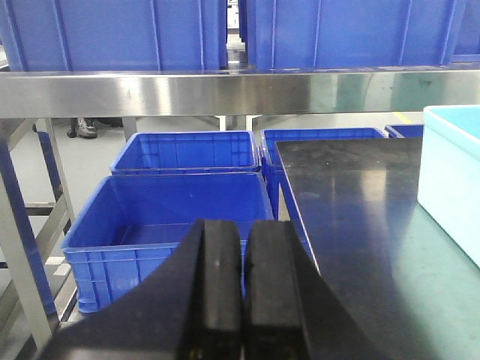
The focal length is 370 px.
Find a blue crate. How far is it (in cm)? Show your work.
Pixel: (212, 151)
Edges: (119, 154), (256, 151)
Apparent span = sqrt((256 - 119)^2 + (154 - 151)^2) = 137 px
True span ≈ 42.2 cm
Depth = focal length * true span / apparent span = 370 * 42.2 / 137 = 114.0 cm
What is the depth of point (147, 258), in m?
0.73
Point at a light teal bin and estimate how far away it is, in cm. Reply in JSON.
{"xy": [448, 185], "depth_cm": 34.3}
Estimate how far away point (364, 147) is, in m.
0.55
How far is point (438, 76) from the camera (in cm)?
53.9
